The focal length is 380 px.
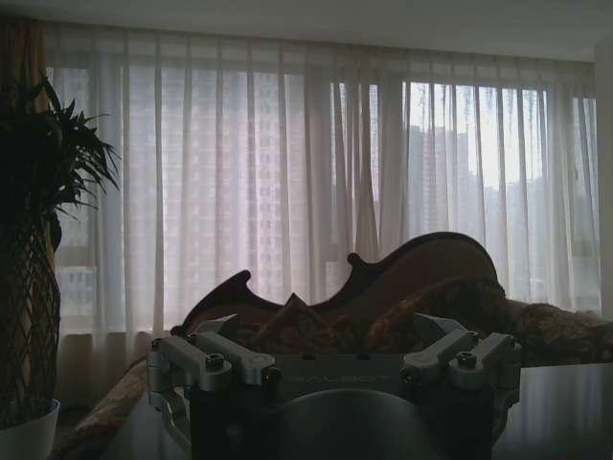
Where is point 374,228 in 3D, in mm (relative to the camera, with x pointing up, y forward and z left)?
(29, 2553, -454)

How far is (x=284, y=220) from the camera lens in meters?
2.474

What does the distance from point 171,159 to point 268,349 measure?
4.800 ft

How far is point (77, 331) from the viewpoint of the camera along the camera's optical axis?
7.584ft

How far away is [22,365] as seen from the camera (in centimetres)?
184.9

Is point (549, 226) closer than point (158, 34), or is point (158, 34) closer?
point (158, 34)

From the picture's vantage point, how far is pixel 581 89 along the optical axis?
2868 millimetres

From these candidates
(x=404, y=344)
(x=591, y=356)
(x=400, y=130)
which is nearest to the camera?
(x=591, y=356)

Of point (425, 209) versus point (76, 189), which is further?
point (425, 209)

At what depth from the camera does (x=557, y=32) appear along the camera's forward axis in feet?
7.253

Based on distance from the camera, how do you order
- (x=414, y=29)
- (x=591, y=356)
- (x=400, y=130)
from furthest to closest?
(x=400, y=130), (x=414, y=29), (x=591, y=356)

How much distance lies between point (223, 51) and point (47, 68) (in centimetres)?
105.7

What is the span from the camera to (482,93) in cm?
273.6

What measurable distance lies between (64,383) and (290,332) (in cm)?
167.6

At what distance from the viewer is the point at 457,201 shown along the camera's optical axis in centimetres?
269.2

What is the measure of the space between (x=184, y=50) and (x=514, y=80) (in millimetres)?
2358

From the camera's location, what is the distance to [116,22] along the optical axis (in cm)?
216.4

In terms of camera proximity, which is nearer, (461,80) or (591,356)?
(591,356)

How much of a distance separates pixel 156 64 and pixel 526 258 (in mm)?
2859

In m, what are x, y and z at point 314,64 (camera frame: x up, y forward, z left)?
(1.128, 2.524, -0.046)

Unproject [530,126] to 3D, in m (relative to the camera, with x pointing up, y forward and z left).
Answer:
(0.794, 2.787, -1.657)

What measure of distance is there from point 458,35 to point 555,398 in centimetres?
232.5

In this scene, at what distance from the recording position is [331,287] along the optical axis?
2514 millimetres
